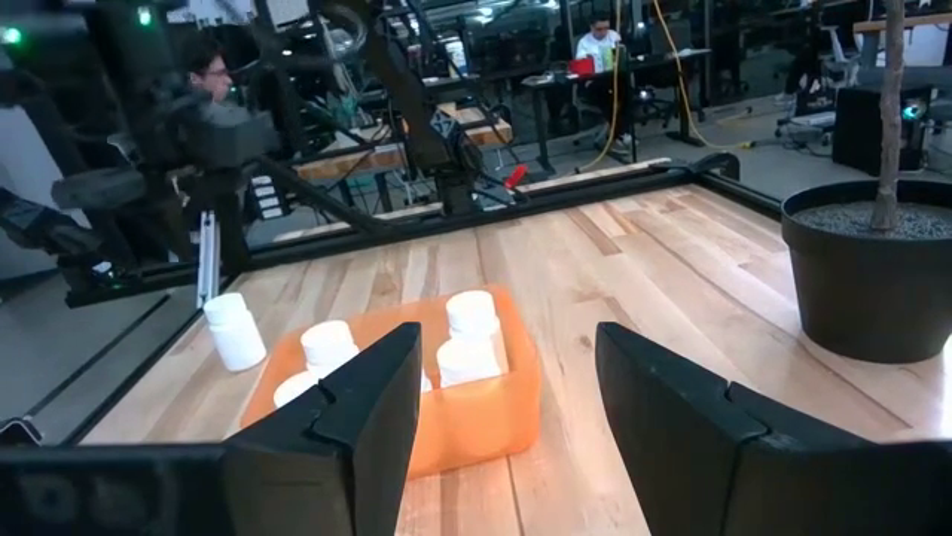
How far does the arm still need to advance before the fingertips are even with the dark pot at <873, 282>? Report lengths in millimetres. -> 177 millimetres
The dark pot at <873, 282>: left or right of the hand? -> right
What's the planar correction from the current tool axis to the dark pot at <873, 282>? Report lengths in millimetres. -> right 235 millimetres, down 56 millimetres
